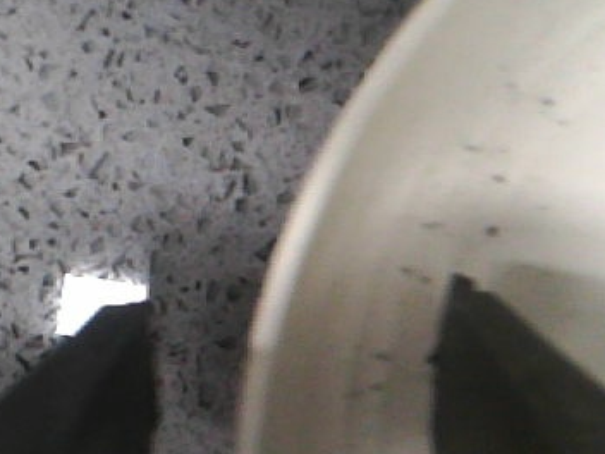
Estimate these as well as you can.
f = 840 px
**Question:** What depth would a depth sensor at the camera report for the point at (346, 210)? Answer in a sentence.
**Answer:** The point at (346, 210) has a depth from the camera of 12.7 cm.

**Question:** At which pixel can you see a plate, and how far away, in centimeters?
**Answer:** (600, 215), 12.9 cm

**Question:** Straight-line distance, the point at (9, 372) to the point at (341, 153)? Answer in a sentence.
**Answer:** The segment joining the point at (9, 372) and the point at (341, 153) has a length of 6.4 cm.

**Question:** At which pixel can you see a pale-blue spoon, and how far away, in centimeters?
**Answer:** The camera can't see the pale-blue spoon from here.

